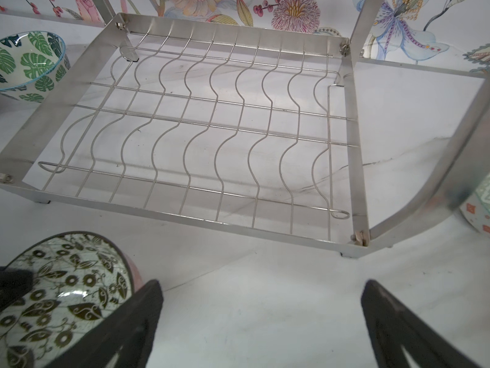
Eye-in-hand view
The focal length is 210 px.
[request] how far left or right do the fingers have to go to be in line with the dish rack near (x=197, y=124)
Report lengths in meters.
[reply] To be in line with the dish rack near (x=197, y=124), the fingertips should slide 0.091 meters to the left.
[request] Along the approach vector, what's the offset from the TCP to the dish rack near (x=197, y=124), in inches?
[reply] In the pointing direction, the distance still to close between the jaws and the dish rack near (x=197, y=124) is 8.8 inches.
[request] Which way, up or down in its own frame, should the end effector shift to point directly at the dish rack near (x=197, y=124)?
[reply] In the end effector's frame, the vertical direction toward the dish rack near (x=197, y=124) is up.
